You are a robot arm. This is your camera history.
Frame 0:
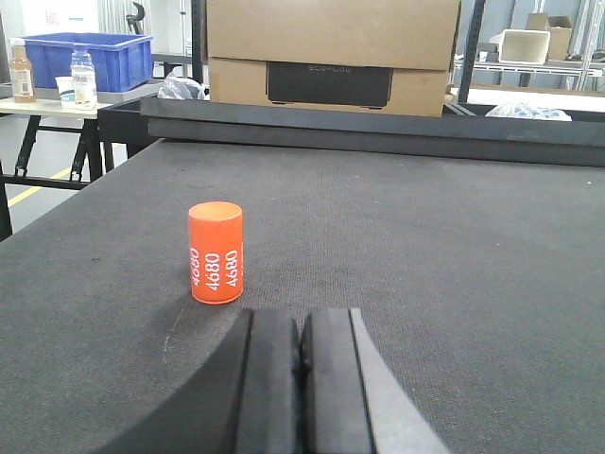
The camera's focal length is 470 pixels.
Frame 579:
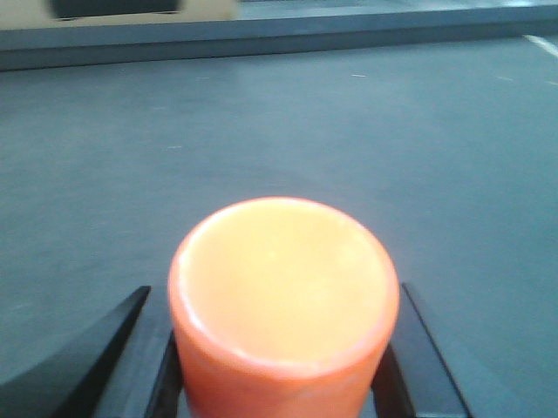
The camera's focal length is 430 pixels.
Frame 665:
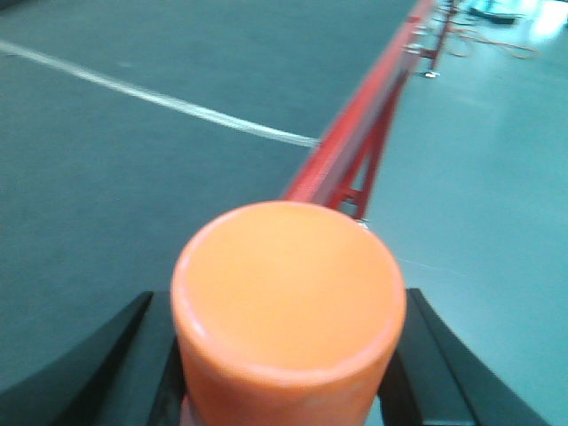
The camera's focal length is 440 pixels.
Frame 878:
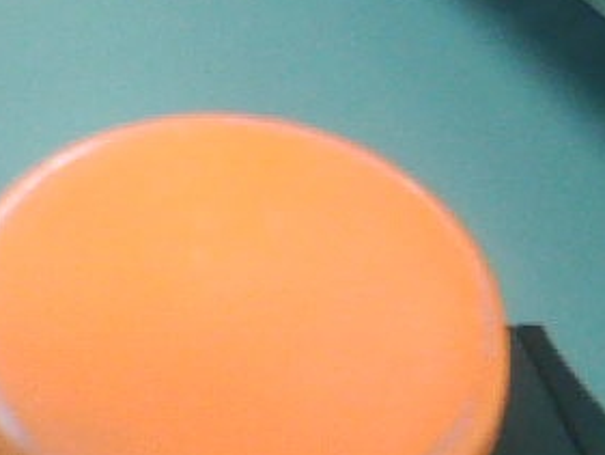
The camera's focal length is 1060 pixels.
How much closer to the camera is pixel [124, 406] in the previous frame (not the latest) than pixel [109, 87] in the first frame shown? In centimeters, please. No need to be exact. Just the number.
136

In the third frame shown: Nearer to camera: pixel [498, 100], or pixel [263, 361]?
pixel [263, 361]

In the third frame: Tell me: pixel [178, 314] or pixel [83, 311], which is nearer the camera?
pixel [178, 314]

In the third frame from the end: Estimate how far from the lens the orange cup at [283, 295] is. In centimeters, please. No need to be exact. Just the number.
9

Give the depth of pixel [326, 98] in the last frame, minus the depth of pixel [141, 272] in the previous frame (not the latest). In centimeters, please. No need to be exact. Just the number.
133

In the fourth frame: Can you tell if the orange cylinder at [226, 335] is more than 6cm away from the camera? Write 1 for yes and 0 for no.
1

